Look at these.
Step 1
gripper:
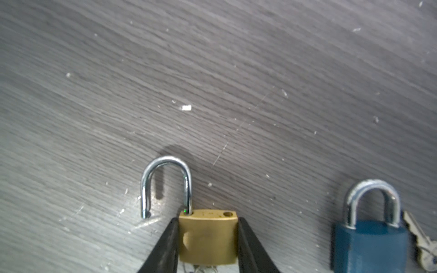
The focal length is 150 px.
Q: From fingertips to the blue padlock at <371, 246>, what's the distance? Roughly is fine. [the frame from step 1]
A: 95 mm
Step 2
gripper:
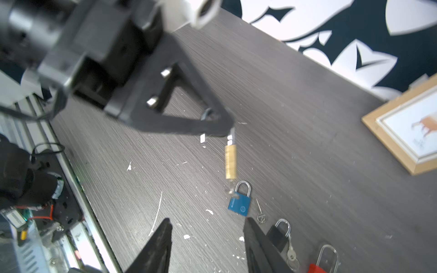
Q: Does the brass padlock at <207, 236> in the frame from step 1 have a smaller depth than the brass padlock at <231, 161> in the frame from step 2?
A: yes
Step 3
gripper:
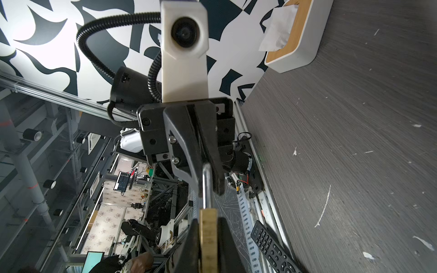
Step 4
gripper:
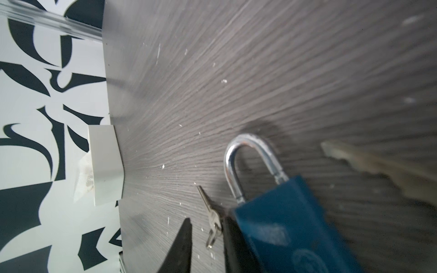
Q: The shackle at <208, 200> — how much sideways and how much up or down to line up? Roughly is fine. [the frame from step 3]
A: right 0 mm, up 26 mm
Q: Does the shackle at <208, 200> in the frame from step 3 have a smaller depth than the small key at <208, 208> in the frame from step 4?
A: yes
